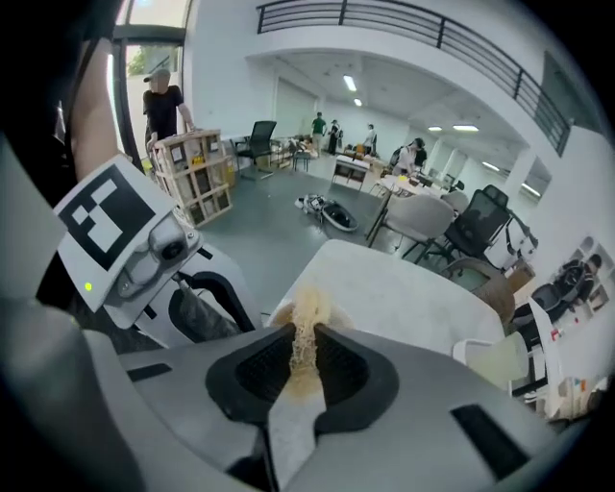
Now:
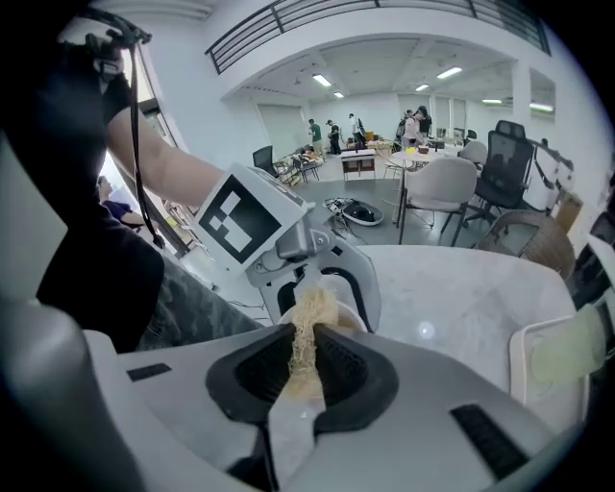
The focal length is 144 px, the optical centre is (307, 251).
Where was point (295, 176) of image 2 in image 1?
[286, 160]
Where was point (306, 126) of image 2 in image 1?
[313, 117]
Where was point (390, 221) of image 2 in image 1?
[362, 232]
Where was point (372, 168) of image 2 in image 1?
[361, 180]
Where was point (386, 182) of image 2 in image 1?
[369, 197]
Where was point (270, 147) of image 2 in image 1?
[274, 123]
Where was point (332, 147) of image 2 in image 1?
[330, 146]
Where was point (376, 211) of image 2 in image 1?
[352, 220]
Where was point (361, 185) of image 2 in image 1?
[346, 192]
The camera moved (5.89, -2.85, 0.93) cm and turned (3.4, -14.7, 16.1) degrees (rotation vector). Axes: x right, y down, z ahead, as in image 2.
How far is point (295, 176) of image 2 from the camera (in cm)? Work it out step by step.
In image 1: (286, 160)
Lens distortion: too large to triangulate
Depth ≈ 334.6 cm
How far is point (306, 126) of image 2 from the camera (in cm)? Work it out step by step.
In image 1: (313, 117)
Lens distortion: too large to triangulate
Depth ≈ 397.5 cm
